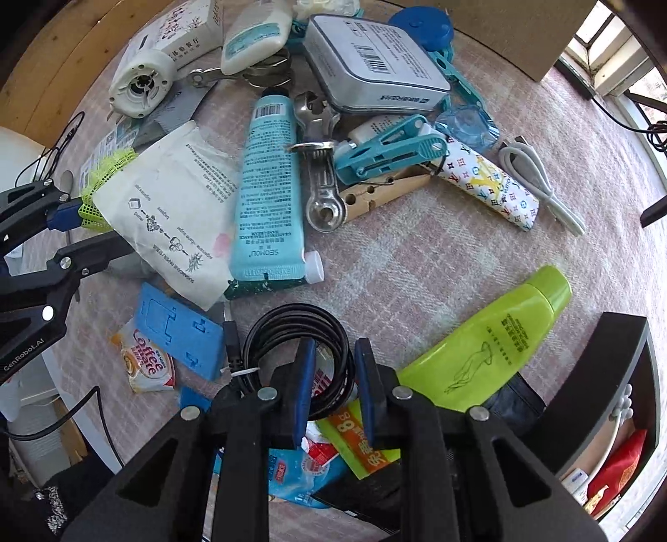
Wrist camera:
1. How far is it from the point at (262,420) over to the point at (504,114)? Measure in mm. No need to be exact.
238 mm
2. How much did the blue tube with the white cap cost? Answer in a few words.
Can't tell from the photo.
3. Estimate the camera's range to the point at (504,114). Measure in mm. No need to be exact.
135 mm
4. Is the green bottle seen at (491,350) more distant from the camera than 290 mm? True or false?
false
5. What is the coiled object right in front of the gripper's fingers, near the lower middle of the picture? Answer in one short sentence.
It is a coiled black cable.
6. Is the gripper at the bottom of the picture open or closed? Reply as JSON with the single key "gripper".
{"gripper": "open"}
